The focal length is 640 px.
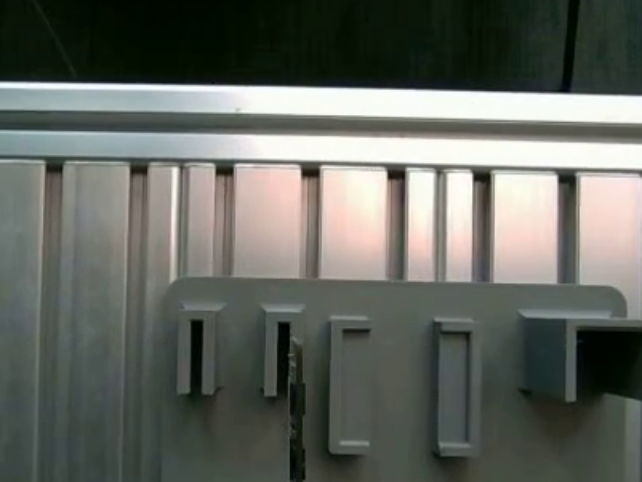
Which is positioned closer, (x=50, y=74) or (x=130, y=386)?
(x=130, y=386)

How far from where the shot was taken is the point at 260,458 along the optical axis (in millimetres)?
275

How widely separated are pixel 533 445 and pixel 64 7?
1.12 m

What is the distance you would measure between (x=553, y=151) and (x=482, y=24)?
967 millimetres

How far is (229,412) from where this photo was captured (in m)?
0.28

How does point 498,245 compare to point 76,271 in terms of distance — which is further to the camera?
point 498,245

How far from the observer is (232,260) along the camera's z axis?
0.29m

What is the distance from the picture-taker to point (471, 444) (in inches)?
10.75

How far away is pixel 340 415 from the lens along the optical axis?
0.27m

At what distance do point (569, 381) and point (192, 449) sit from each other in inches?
6.25

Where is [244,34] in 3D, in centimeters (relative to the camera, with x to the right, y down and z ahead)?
(-13.8, -36.5, 114.8)

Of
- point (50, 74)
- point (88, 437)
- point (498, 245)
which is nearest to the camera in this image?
point (88, 437)

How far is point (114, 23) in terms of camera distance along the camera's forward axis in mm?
1128

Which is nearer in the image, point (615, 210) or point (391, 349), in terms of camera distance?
point (391, 349)

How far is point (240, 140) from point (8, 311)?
13.3 cm

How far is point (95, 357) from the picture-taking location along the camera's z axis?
0.28 metres

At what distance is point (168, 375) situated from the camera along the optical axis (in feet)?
0.91

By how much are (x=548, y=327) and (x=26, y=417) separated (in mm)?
232

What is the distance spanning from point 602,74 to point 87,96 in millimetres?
1131

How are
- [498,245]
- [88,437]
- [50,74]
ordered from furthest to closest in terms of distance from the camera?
1. [50,74]
2. [498,245]
3. [88,437]

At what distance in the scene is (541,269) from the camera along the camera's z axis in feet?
0.99

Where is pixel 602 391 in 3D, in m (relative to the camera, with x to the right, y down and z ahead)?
(0.123, 0.067, 0.288)

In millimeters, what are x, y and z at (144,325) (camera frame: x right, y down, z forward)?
(-81, 39, 282)
